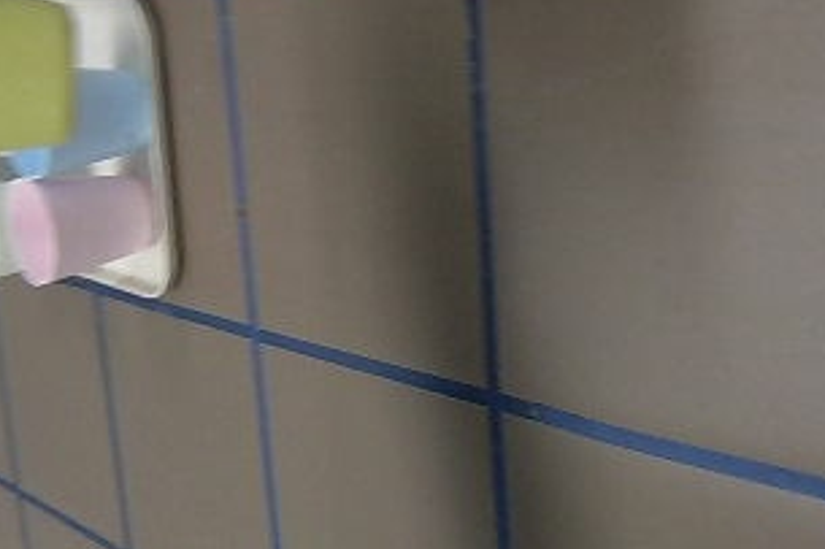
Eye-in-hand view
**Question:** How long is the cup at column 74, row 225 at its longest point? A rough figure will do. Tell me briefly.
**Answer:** The longest side of the cup at column 74, row 225 is approximately 4 inches.

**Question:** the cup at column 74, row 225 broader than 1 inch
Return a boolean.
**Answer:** true

